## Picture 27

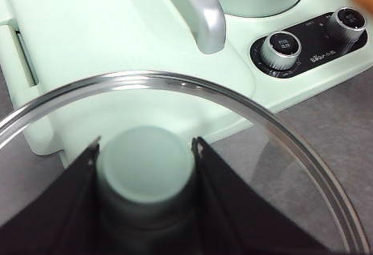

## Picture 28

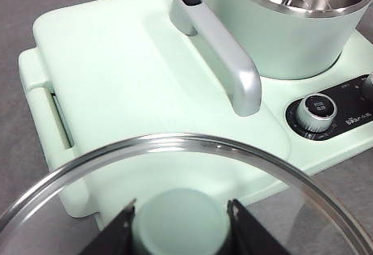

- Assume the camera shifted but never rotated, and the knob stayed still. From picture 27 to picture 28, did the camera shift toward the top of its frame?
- Yes.
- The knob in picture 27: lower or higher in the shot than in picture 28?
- Higher.
